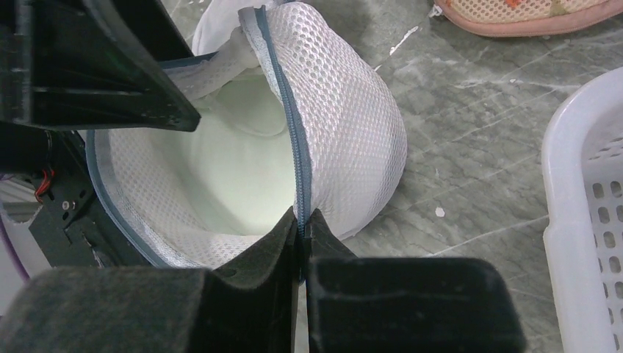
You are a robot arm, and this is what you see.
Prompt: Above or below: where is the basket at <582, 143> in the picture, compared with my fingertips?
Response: above

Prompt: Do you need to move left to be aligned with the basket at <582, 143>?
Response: nope

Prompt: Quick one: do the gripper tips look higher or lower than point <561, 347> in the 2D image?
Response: higher

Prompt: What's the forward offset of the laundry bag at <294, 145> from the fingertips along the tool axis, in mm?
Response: 13 millimetres

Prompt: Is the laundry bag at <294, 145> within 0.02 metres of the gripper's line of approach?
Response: nope

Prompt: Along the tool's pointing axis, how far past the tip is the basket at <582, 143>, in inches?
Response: 0.5 inches

